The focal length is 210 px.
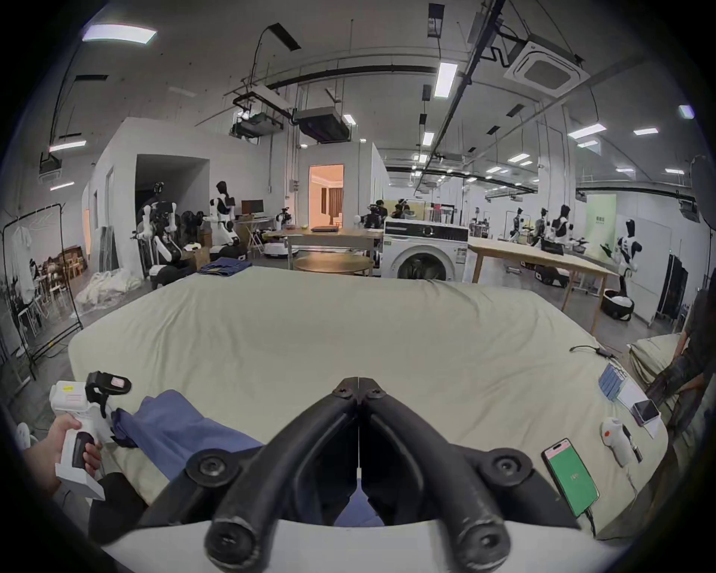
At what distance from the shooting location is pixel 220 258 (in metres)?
1.174

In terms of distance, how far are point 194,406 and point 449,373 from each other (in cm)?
53.1

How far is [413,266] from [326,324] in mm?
999

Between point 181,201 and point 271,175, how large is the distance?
106.27 inches

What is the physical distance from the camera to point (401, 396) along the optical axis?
0.361 meters

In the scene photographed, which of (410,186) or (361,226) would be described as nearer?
(361,226)

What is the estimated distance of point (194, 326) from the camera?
527 millimetres

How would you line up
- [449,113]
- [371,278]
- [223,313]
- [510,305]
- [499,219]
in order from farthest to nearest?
[499,219], [449,113], [371,278], [510,305], [223,313]

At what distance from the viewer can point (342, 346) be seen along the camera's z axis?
0.516 metres

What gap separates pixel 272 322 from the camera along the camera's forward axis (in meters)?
0.602

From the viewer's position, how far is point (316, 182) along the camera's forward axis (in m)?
6.276

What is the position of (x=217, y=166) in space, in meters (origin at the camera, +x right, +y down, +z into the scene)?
(-3.354, -2.861, 3.796)

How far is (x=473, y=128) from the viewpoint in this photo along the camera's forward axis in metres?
5.868

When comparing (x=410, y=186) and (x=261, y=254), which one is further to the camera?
(x=410, y=186)

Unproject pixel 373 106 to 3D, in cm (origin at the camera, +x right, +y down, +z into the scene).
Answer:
(58.1, -674.9, 606.5)

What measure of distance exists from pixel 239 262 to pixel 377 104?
26.463 feet

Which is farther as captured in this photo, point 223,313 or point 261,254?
point 261,254

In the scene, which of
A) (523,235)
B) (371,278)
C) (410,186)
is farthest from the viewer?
(410,186)

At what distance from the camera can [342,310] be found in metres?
0.706

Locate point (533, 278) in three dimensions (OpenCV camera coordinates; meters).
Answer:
(3.639, -0.169, 3.417)

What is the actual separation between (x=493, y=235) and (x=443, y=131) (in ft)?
13.029

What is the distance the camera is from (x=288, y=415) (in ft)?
1.019

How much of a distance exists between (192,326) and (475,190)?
27.578 ft
